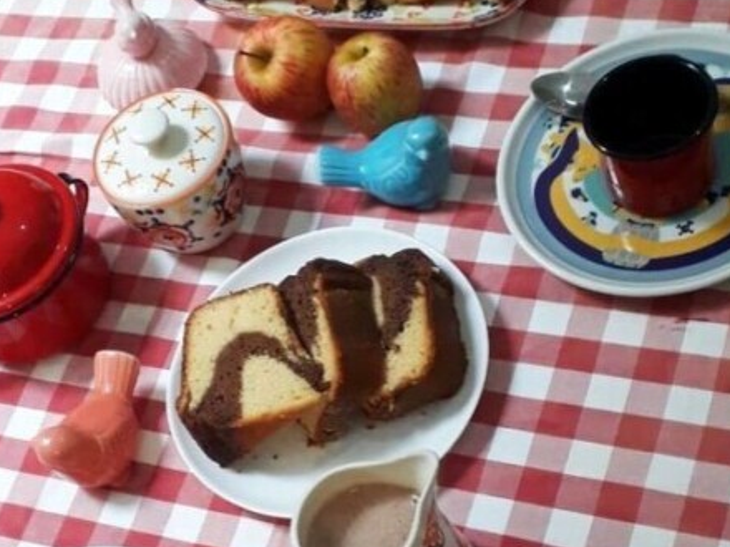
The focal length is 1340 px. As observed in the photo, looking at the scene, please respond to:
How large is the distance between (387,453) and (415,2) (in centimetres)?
41

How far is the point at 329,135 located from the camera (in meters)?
1.10

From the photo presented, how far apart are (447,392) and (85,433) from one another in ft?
0.85

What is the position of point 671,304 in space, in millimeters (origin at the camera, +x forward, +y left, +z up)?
(930, -211, -21)

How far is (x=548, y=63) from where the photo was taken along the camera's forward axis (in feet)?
3.53

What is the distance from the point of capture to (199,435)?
3.08 ft

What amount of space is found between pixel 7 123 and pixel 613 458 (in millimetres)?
632

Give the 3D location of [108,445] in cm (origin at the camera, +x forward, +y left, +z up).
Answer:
(95, 18, -12)

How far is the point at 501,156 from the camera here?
1021 millimetres

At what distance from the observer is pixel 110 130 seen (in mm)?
1041

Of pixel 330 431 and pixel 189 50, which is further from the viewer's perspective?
pixel 189 50

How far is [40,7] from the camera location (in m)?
1.26

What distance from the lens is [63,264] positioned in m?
0.99

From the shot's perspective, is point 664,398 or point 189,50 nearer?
point 664,398

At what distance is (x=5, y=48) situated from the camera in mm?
1242

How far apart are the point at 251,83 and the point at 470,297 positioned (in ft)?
0.87

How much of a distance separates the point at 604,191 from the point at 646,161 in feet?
0.30

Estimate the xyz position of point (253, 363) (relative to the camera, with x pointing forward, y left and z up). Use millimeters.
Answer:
(946, 79, -64)

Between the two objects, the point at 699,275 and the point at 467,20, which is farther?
the point at 467,20

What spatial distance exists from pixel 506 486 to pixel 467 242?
7.8 inches

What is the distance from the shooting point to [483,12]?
1.09 metres
